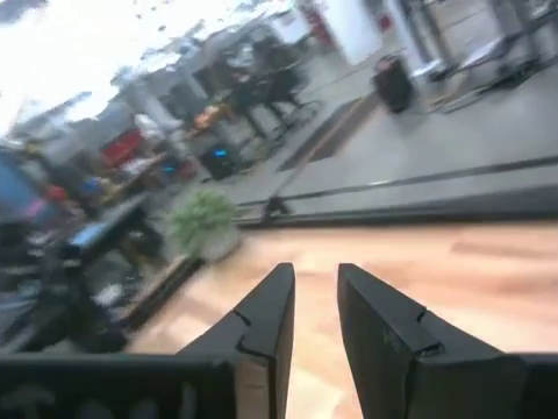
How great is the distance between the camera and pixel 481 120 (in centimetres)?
246.7

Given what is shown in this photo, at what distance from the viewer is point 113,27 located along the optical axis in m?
4.248

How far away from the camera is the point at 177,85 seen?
15.416 ft

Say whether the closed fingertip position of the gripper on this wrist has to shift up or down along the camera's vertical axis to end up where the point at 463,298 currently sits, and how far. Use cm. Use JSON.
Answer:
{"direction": "down", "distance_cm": 6.4}

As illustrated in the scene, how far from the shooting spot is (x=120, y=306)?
848 mm

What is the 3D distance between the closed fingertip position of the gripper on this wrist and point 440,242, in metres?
0.366

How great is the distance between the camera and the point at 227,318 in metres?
0.071

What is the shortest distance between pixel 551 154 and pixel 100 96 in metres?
4.394

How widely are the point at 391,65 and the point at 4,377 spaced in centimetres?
375.2

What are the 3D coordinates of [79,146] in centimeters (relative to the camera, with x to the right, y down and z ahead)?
(-235.3, -74.8, 442.6)

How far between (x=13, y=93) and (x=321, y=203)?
3.516m

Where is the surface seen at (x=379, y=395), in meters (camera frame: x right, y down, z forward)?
(0.020, 0.036, 0.074)

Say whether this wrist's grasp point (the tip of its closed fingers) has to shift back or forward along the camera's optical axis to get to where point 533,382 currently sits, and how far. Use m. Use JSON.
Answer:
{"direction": "back", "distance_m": 0.074}

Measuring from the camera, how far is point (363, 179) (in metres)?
2.801

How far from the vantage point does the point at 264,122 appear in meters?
5.112

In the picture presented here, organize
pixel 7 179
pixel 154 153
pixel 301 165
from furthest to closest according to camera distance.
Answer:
pixel 154 153 > pixel 301 165 > pixel 7 179

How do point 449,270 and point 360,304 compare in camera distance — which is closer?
point 360,304

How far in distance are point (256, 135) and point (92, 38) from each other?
2.204 meters

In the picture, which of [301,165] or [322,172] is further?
[301,165]

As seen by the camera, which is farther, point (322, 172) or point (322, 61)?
point (322, 61)

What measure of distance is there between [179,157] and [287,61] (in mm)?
1915

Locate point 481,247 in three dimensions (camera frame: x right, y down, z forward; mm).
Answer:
(208, 39, 386)

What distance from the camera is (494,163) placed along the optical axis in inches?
78.52

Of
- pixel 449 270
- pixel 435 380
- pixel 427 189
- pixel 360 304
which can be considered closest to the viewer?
pixel 435 380

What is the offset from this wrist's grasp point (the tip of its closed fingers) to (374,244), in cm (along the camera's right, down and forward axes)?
(11.7, 2.8, 39.1)

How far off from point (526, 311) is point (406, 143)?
2.749 m

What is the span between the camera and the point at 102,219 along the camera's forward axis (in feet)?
4.194
